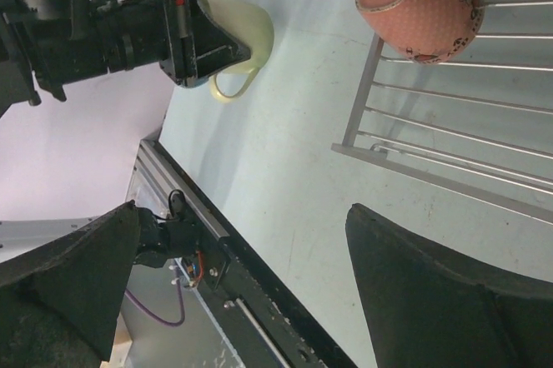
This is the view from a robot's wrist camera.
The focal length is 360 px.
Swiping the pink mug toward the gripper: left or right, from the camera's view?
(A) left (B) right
(A) left
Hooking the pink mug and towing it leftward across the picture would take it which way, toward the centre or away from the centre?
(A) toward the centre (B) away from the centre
(A) toward the centre
